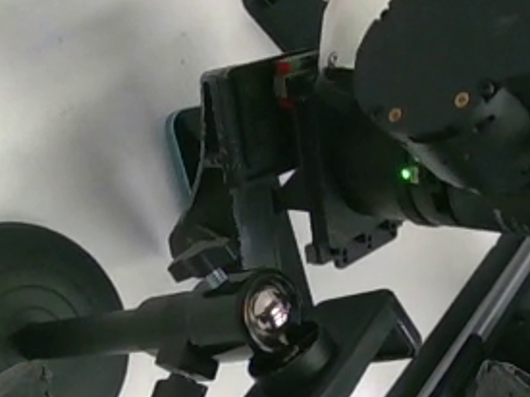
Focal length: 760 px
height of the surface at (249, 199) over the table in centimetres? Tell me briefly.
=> It's 9.6 centimeters up.
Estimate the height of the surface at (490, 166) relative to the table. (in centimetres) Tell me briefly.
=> Its height is 21.1 centimeters.
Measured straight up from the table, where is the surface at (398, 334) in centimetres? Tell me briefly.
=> Its height is 18.6 centimeters.
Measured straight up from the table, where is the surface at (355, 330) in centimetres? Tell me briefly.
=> It's 18.4 centimeters up.
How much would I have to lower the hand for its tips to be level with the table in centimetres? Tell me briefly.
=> The drop is 22.6 centimeters.
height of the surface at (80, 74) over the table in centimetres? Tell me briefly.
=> It's 0.0 centimeters up.
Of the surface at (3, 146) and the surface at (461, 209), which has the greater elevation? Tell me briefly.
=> It's the surface at (461, 209).
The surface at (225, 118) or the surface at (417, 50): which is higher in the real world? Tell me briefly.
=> The surface at (417, 50) is higher.
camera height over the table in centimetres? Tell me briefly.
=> The camera is at 33.9 centimeters.
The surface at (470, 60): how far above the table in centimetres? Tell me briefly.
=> Its height is 22.5 centimeters.
